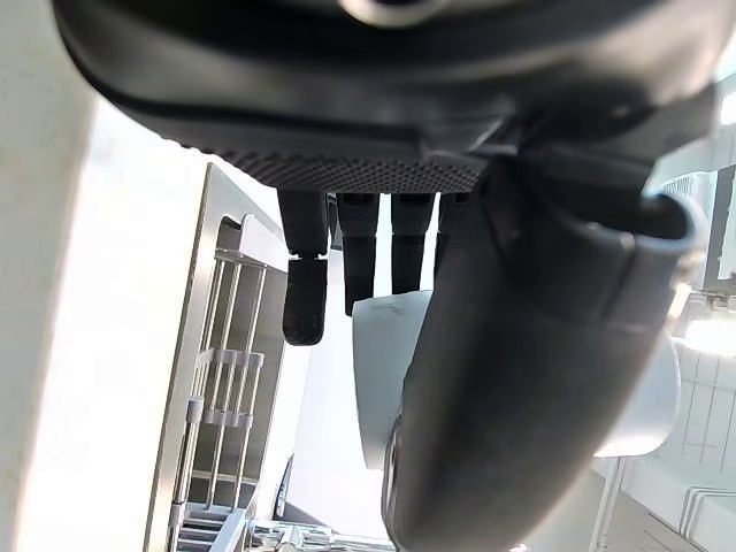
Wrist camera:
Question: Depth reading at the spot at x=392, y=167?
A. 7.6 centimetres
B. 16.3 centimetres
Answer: A

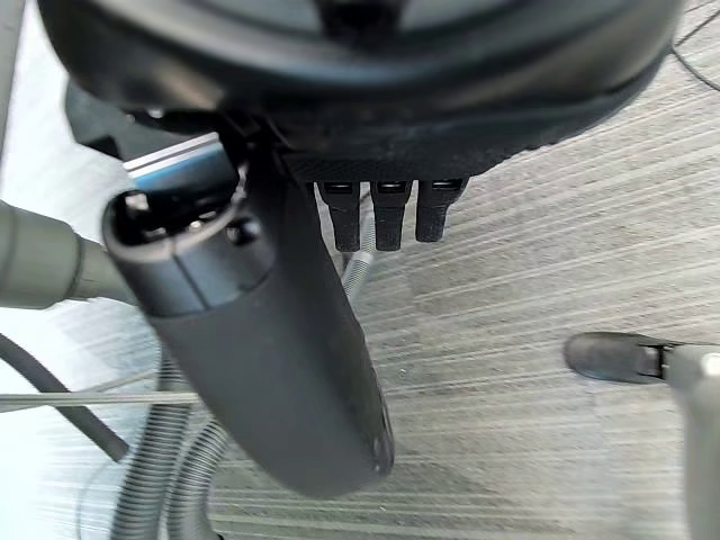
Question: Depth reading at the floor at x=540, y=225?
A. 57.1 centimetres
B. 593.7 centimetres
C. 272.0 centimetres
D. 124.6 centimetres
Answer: A

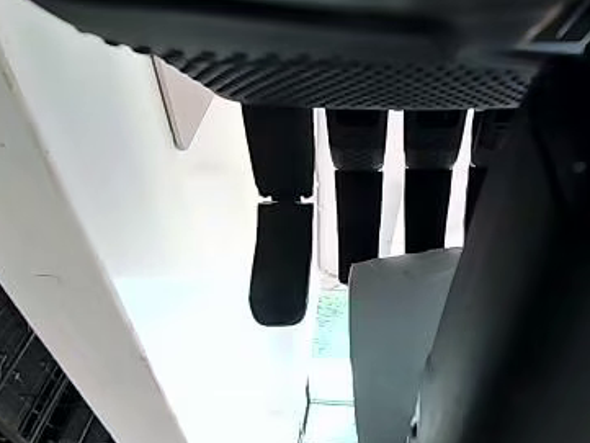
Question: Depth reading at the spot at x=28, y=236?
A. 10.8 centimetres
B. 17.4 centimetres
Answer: B

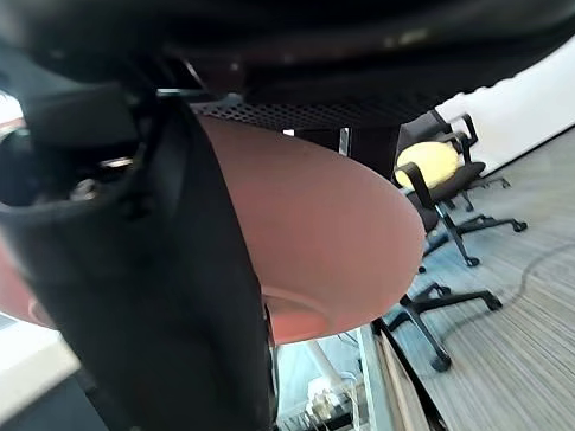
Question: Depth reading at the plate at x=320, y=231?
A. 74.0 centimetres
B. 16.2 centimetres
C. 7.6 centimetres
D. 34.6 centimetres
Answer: C

